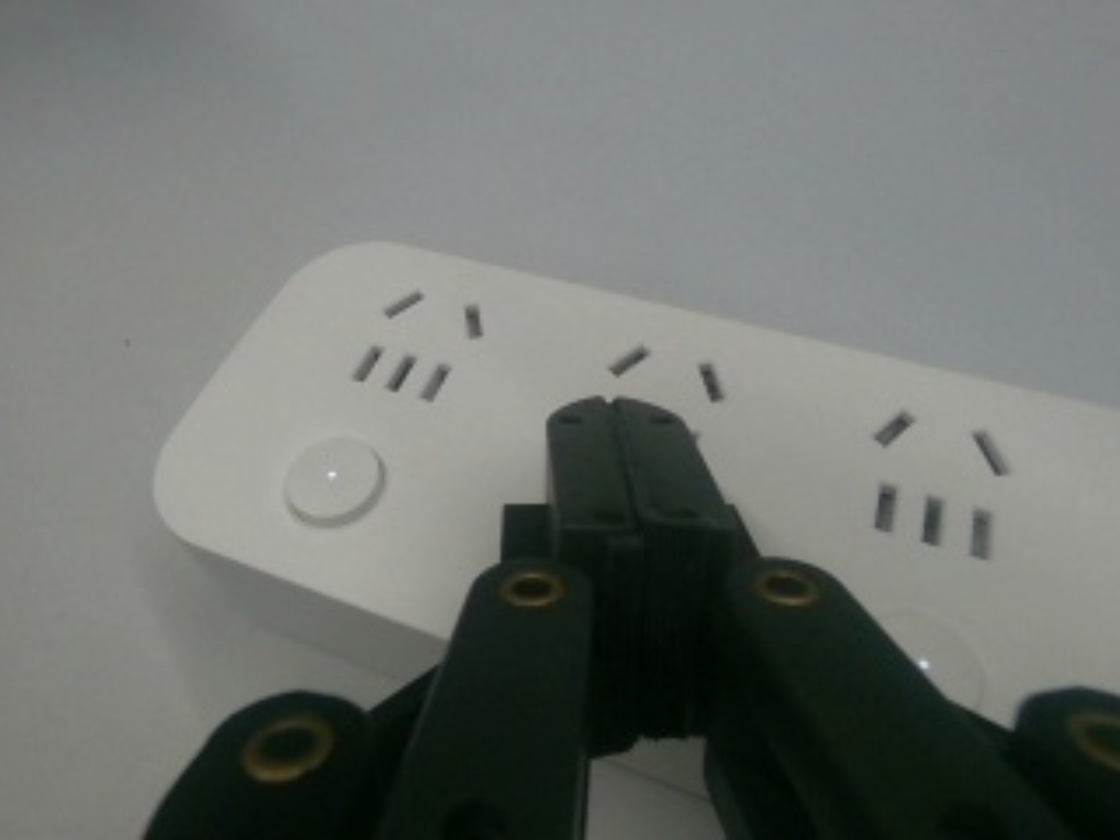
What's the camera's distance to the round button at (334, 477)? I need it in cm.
roughly 12 centimetres
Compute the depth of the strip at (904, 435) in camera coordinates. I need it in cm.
roughly 12 centimetres
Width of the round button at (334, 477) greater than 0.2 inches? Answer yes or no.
yes
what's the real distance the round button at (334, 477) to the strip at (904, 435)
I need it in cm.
roughly 9 centimetres
